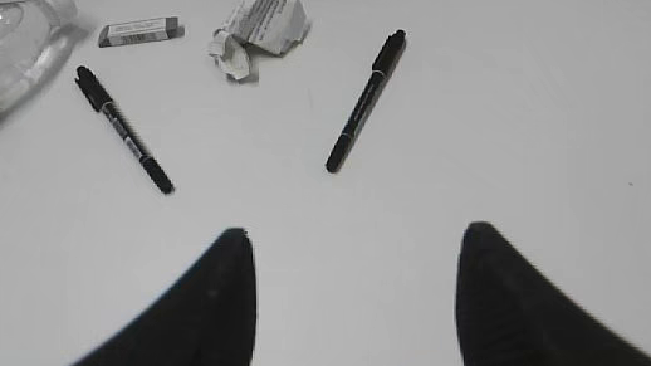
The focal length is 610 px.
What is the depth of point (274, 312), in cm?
35.0
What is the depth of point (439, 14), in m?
0.50
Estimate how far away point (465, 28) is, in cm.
48.8
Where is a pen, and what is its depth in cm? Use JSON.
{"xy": [87, 81], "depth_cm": 45.2}
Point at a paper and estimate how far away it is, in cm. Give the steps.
Position in the image: (268, 20)
Edge pixels: (236, 8), (278, 55)
Size in pixels = √((278 - 236)² + (55 - 8)²) = 63 px
Physical size ≈ 4.6 cm
Depth = focal length × physical size / size in pixels = 610 × 4.6 / 63 = 44.5 cm
